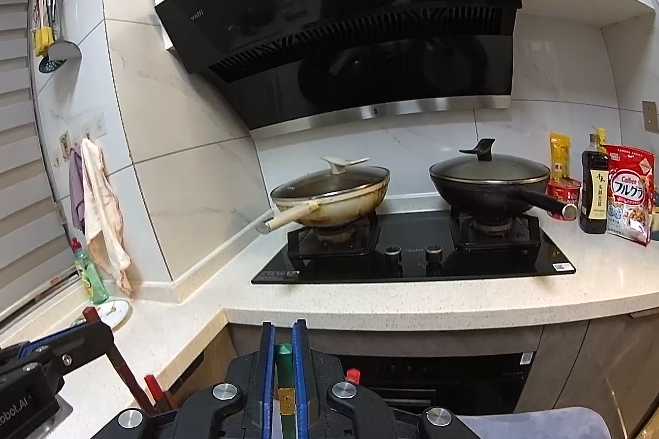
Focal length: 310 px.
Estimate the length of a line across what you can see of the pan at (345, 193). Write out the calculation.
Actual size ≈ 29.8 cm
Opposite edges: (270, 197), (387, 185)
Size in the image = √((387 − 270)² + (197 − 185)²) = 118 px
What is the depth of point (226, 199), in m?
0.94
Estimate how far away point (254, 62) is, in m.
0.76
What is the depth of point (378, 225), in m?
0.89
